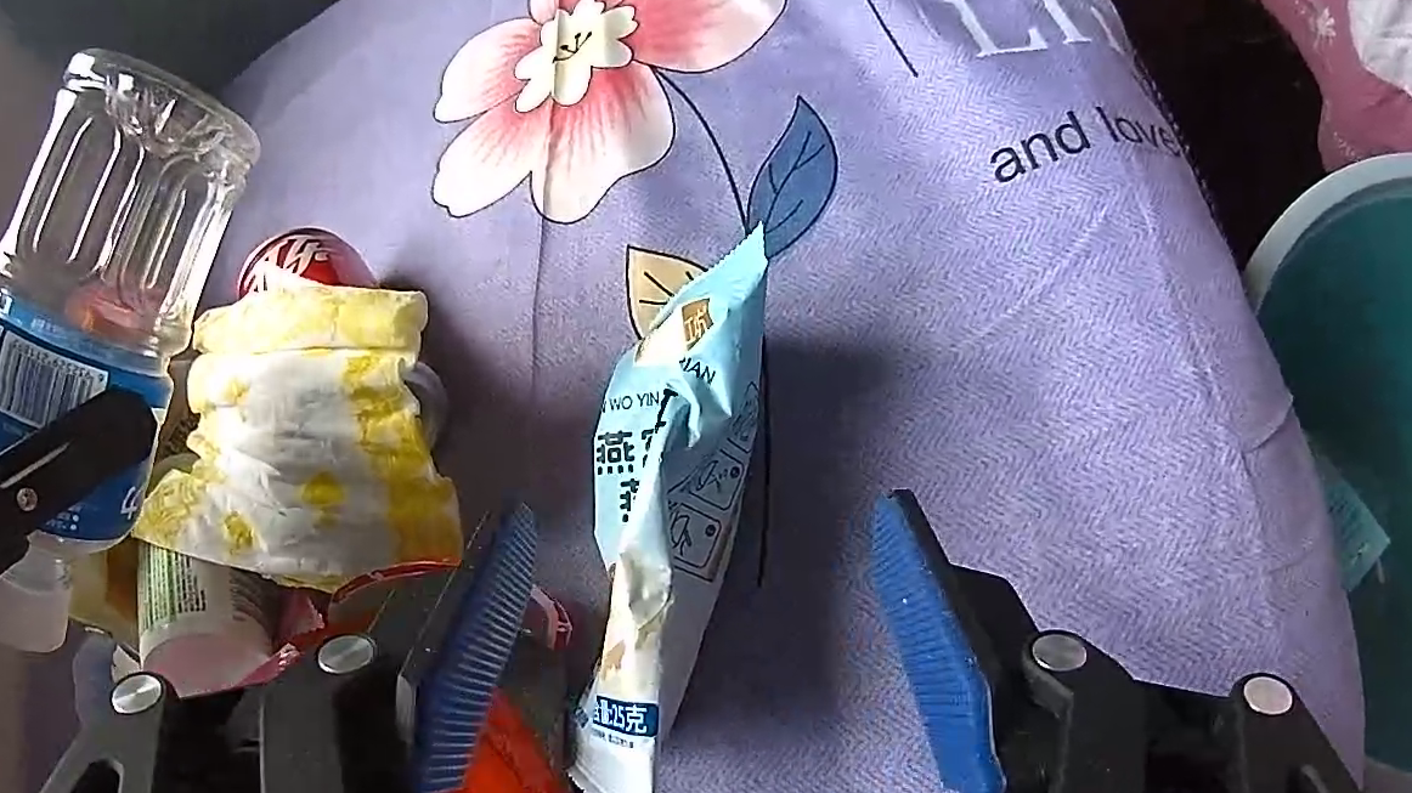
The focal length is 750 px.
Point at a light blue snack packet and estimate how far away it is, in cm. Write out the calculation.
Location: (679, 408)
Edge pixels: (594, 519), (732, 546)
Apparent size = sqrt((732 - 594)^2 + (546 - 519)^2) = 141 px
Actual size: about 3.0 cm
Distance = focal length * actual size / apparent size = 750 * 3.0 / 141 = 16.0 cm
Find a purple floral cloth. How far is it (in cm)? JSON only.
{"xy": [801, 13], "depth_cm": 25.8}
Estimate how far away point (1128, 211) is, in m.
0.17
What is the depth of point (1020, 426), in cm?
16.8
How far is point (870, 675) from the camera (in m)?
0.16
